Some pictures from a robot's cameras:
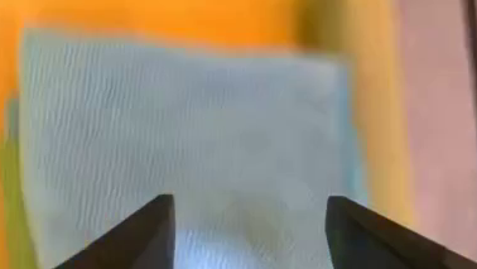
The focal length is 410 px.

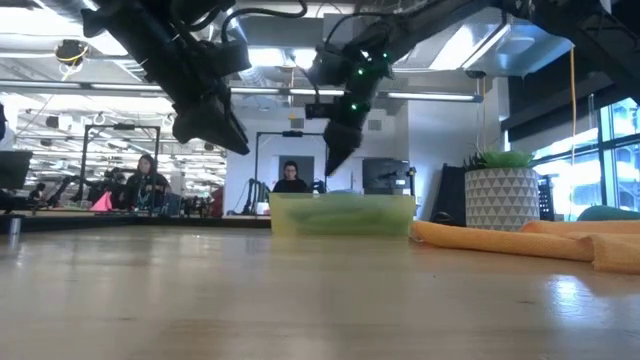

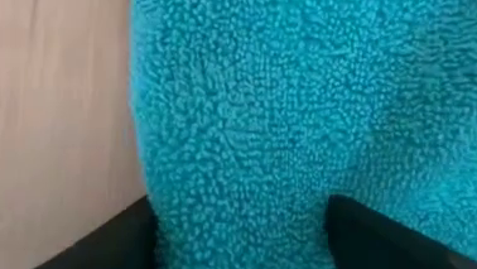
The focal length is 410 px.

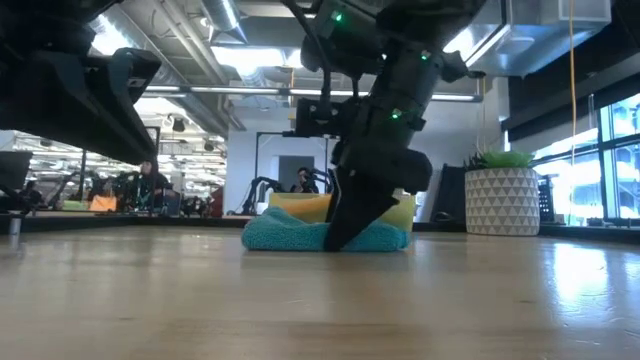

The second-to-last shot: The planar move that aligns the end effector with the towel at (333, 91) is 2.0cm to the right and 3.5cm up.
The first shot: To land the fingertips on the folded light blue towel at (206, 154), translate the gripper 1.0cm to the left, 0.0cm up and 5.2cm forward.
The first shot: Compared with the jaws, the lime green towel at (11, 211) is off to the left.
